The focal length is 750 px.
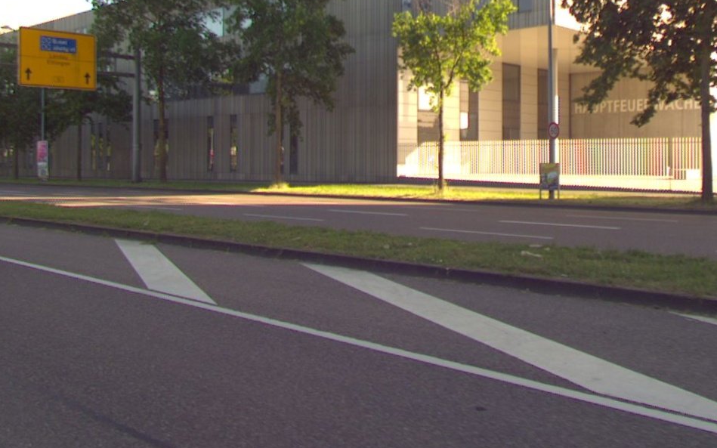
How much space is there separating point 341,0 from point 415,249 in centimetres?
2841

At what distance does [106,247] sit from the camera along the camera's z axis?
12.6m

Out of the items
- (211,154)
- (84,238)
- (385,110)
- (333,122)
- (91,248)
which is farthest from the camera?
(211,154)

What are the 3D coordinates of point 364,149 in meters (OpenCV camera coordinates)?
(0.37, -3.90, 40.78)

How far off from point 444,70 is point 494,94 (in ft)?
54.7

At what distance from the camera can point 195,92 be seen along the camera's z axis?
52.1 m

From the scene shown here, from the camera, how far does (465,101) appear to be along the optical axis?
1689 inches

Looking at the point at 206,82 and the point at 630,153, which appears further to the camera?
the point at 630,153

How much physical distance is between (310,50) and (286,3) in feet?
7.79

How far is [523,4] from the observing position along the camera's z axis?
33.0 m

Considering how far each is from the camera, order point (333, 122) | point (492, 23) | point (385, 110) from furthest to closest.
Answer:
point (333, 122)
point (385, 110)
point (492, 23)

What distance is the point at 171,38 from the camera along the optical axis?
4040 cm

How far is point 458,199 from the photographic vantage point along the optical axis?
26.5m

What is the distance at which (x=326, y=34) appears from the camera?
32.9 m

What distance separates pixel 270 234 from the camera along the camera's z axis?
474 inches

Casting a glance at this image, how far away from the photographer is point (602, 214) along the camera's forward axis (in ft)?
64.8

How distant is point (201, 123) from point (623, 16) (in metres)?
35.6

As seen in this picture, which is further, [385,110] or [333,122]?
[333,122]

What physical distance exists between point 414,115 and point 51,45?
767 inches

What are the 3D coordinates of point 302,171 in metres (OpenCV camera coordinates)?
(-3.19, -3.00, 44.60)

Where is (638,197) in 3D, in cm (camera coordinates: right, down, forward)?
(989, -87, 2594)

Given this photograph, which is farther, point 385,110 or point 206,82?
point 206,82

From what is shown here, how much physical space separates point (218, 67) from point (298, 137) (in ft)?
26.0
